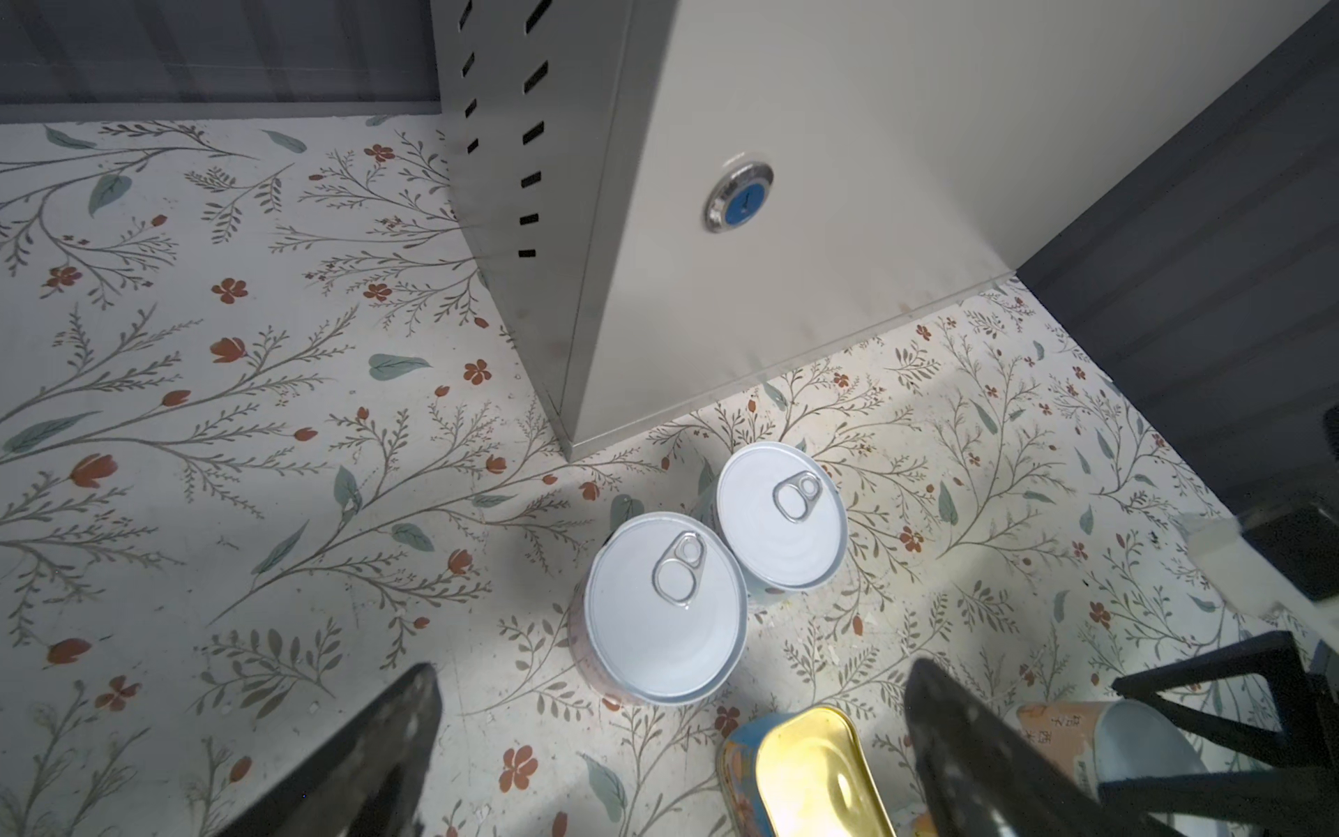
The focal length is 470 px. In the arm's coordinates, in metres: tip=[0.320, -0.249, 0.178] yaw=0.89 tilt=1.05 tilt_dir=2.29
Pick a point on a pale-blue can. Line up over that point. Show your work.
Pale-blue can: at (782, 515)
Spot straight below the gripper: (571, 717)
Error right in the picture ≈ 0.092 m
Error up in the picture ≈ 0.082 m
Picture right, in the arm's axes = (cos(yaw), sin(yaw)) = (cos(0.89), sin(0.89)) = (0.629, 0.777)
Picture up, in the arm's axes = (-sin(yaw), cos(yaw)) = (-0.777, 0.629)
Move = error right * picture right + error up * picture up = 0.092 * (0.629, 0.777) + 0.082 * (-0.777, 0.629) = (-0.006, 0.123) m
New position = tip + move = (0.320, -0.249) + (-0.006, 0.123) = (0.314, -0.126) m
Distance to move = sqrt((-0.006)^2 + 0.123^2) = 0.123 m
Lined up before moving (within 0.02 m)? 0.123 >= 0.02, so no
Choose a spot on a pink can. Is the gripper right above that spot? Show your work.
Pink can: at (663, 609)
Spot straight below the gripper: (571, 717)
Error right in the picture ≈ 0.029 m
Error up in the picture ≈ 0.036 m
Picture right, in the arm's axes = (cos(yaw), sin(yaw)) = (cos(0.89), sin(0.89)) = (0.629, 0.777)
Picture up, in the arm's axes = (-sin(yaw), cos(yaw)) = (-0.777, 0.629)
Move = error right * picture right + error up * picture up = 0.029 * (0.629, 0.777) + 0.036 * (-0.777, 0.629) = (-0.010, 0.045) m
New position = tip + move = (0.320, -0.249) + (-0.010, 0.045) = (0.310, -0.204) m
Distance to move = sqrt((-0.010)^2 + 0.045^2) = 0.046 m
Lined up (within 0.02 m)? 0.046 >= 0.02, so no
